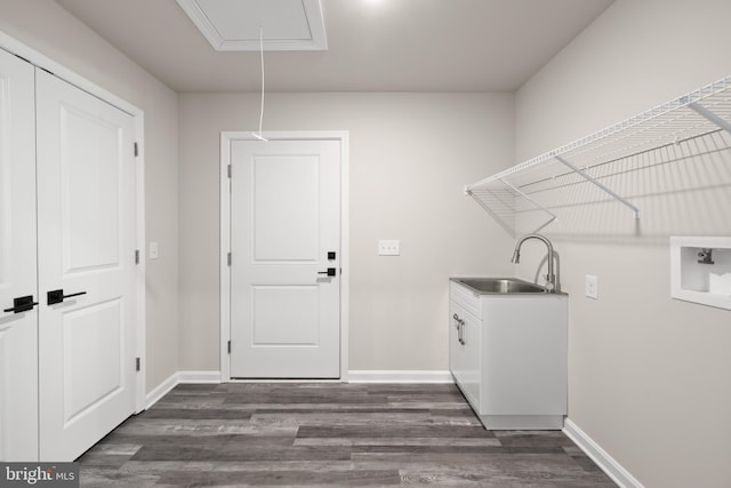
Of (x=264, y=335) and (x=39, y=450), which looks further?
(x=264, y=335)

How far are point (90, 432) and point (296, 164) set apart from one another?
2318 mm

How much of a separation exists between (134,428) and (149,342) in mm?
590

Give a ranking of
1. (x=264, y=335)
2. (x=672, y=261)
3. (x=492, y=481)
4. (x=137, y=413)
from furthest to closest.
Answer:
(x=264, y=335) → (x=137, y=413) → (x=492, y=481) → (x=672, y=261)

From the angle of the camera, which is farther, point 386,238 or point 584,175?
point 386,238

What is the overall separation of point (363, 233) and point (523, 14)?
1.88 m

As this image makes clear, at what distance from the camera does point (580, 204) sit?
2205 millimetres

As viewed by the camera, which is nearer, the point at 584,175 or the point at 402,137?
the point at 584,175

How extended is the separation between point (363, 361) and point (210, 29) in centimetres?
269

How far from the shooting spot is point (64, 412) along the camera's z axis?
1.96 metres

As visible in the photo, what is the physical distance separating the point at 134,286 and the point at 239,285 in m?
0.81

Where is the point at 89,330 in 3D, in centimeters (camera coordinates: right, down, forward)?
(-165, 52, 215)

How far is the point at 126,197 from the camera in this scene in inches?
96.4

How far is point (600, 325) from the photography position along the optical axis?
204 centimetres

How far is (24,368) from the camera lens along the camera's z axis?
1.72m

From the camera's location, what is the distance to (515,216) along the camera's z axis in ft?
10.3

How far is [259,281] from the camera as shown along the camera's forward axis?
10.4 ft

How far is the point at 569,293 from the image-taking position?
233 cm

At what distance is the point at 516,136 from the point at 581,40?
971 mm

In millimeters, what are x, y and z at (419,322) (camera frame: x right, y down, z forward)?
(476, 692, 3156)

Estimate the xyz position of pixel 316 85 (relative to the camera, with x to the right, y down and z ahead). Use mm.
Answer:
(-401, -1312, 2971)

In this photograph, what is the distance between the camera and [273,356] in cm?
317

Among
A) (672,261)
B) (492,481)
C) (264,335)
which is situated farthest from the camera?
(264,335)
